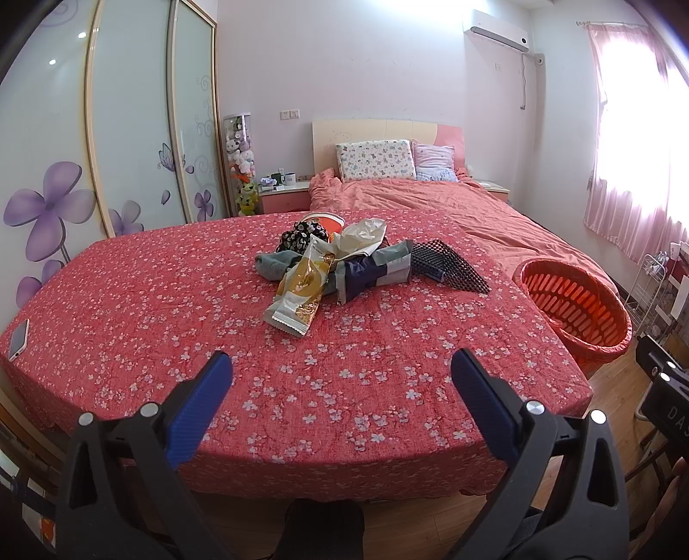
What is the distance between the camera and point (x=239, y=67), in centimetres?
167.4 cm, roughly.
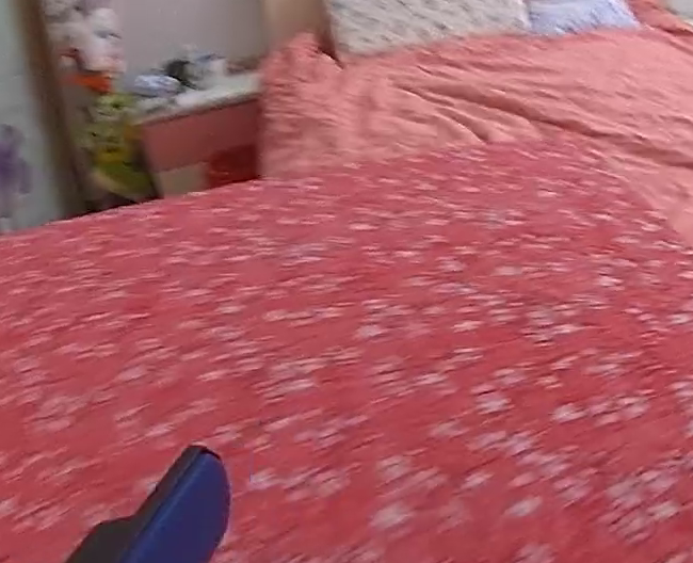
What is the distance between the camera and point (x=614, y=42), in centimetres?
185.8 cm, roughly.
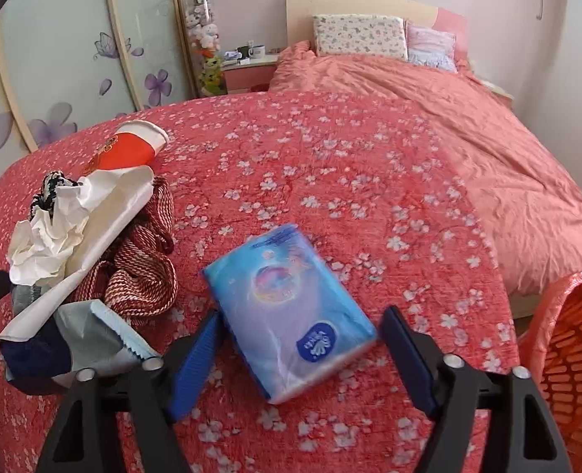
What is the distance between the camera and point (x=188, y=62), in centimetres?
171.7 cm, roughly.
